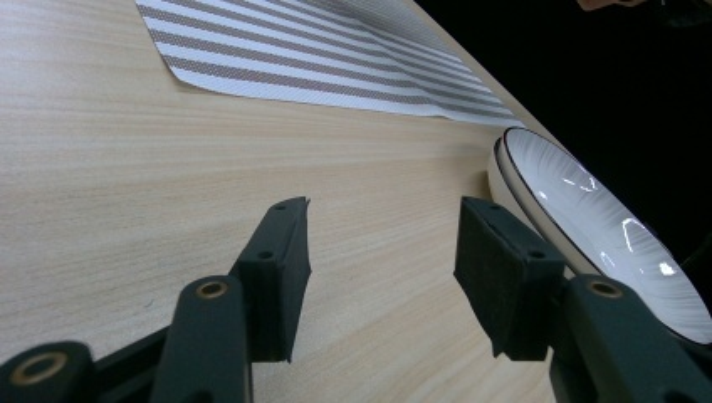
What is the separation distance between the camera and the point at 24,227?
0.331 ft

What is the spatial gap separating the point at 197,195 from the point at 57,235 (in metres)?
0.045

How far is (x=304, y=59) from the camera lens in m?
0.261

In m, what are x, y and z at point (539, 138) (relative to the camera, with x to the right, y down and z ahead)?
(0.165, -0.057, 0.327)

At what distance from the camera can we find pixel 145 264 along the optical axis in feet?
0.368

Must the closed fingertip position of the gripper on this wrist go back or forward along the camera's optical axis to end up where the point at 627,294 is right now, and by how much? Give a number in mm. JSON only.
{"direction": "back", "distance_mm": 50}

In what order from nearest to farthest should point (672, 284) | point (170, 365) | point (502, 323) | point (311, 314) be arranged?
point (170, 365)
point (502, 323)
point (311, 314)
point (672, 284)

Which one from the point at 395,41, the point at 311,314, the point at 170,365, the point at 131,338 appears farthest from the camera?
the point at 395,41

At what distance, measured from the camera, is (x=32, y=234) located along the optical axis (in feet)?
0.331

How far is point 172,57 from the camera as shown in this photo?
0.599ft

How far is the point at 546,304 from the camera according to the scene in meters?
0.072

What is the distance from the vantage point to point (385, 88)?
307 millimetres

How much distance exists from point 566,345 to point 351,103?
21.7 cm

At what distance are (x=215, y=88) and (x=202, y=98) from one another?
0.043 ft

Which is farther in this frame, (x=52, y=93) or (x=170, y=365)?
(x=52, y=93)

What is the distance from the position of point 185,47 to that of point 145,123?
0.069 meters

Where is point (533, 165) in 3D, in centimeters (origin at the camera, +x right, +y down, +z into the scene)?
(15.8, -3.3, 32.4)

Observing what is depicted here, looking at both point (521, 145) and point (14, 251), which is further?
point (521, 145)

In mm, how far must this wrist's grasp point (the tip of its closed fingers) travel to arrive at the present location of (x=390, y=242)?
71

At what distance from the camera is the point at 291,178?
174 mm

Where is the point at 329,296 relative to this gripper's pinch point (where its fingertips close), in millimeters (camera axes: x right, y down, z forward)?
(-20, 29, 29)

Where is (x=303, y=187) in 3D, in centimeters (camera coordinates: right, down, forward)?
(-2.5, -0.7, 17.4)

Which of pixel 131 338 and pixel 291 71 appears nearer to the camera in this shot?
pixel 131 338

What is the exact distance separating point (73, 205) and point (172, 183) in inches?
1.25

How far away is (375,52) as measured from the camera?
34.9 cm

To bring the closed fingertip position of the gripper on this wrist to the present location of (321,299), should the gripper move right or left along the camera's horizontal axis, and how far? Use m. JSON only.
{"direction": "left", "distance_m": 0.023}

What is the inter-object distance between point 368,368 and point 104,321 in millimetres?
84
